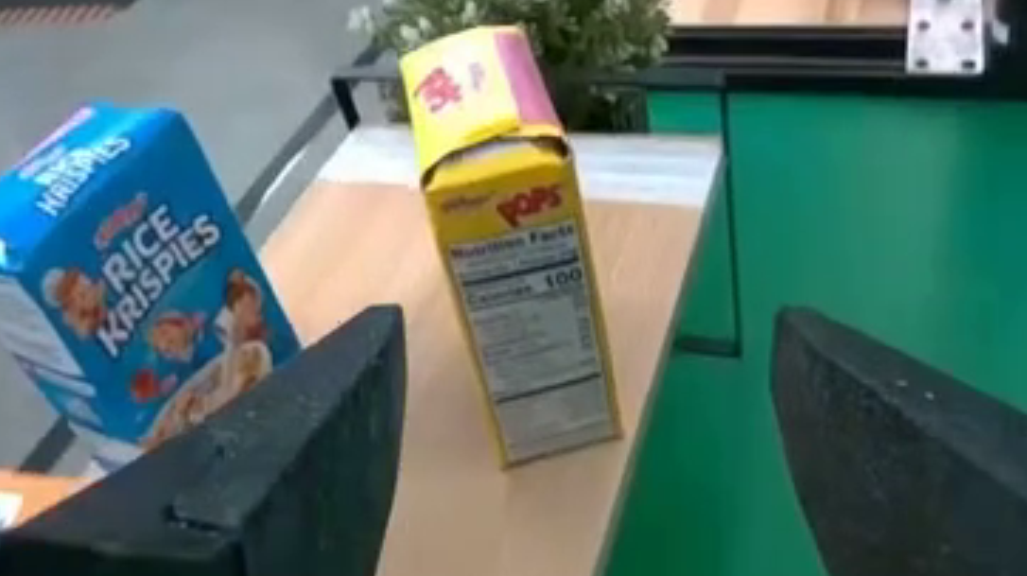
how long is the yellow box at pixel <495, 160>
Tell me briefly. 13.6 centimetres end to end.
Estimate how far the yellow box at pixel <495, 160> lies from the blue box at pixel <97, 245> in the physical scene. Tell me briefly. Close to 12.4 centimetres.
Estimate how far from the lens the yellow box at pixel <495, 160> is. Tell me briefly. About 23.5 centimetres from the camera.
is the yellow box at pixel <495, 160> thinner than 8 centimetres across
(Y/N) Y.
